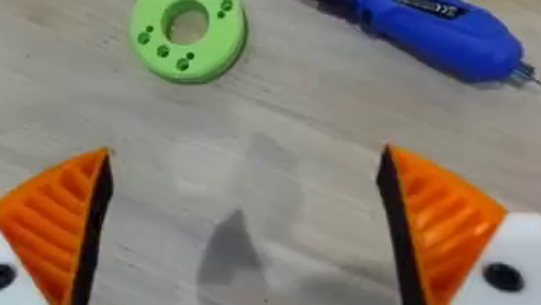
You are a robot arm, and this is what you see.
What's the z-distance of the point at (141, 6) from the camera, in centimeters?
40.8
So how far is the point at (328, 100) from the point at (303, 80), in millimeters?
25
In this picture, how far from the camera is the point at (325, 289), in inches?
15.1
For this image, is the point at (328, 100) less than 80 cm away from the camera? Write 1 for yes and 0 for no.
1
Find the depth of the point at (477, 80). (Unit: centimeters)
38.5
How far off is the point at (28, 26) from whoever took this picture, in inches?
17.0
